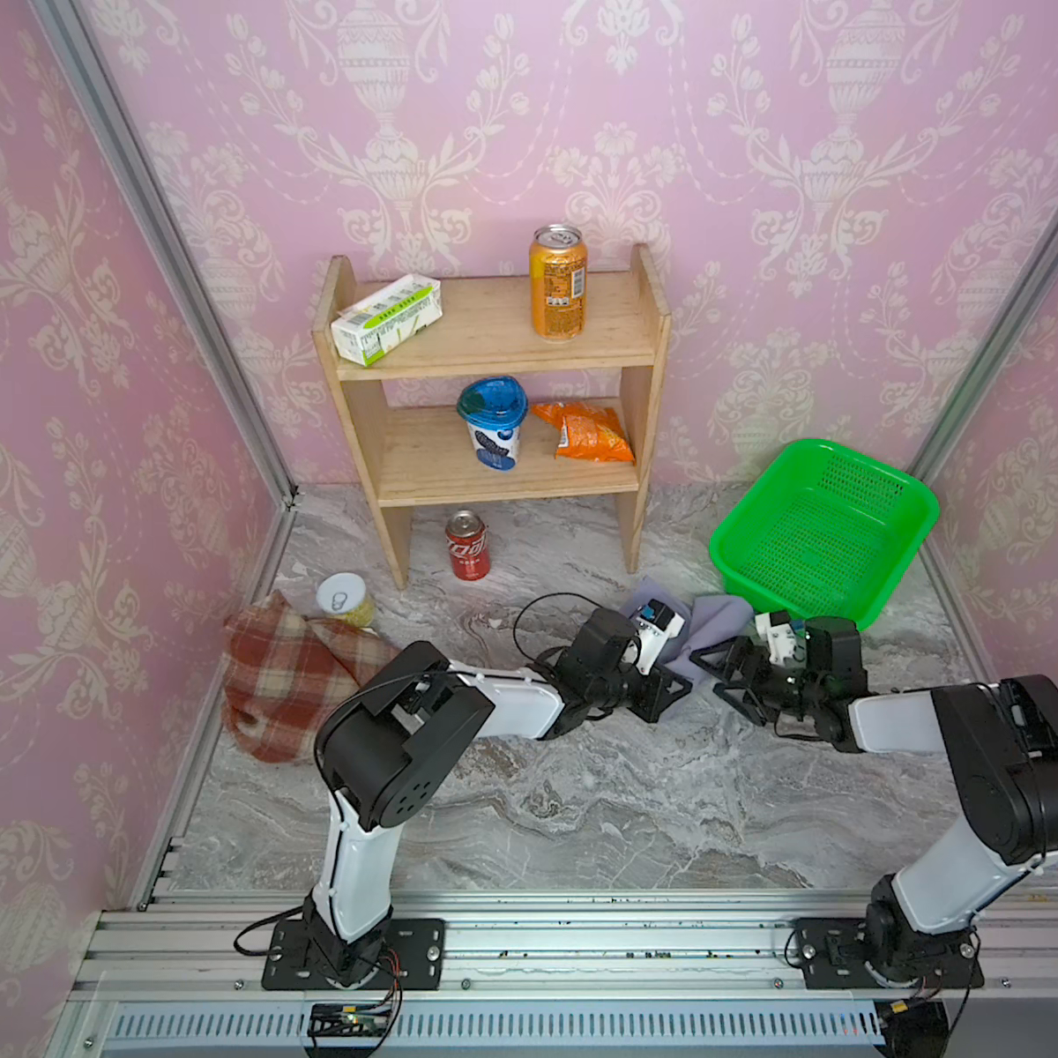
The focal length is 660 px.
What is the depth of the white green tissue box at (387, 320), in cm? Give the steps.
True span ≈ 15.4 cm
Endpoints: (333, 352), (441, 287)
Span in pixels = √((441 - 333)² + (352 - 287)²) = 126 px
Depth = focal length × true span / span in pixels = 660 × 15.4 / 126 = 80.7 cm
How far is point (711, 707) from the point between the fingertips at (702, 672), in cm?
5.6
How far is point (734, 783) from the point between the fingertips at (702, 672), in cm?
15.4
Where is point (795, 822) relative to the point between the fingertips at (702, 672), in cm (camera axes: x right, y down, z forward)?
10.3, 17.9, -8.8
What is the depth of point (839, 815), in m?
0.856
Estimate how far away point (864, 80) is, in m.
0.756
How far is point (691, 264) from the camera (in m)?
0.928
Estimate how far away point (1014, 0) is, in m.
0.698
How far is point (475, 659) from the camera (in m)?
1.004
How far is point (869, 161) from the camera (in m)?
0.824
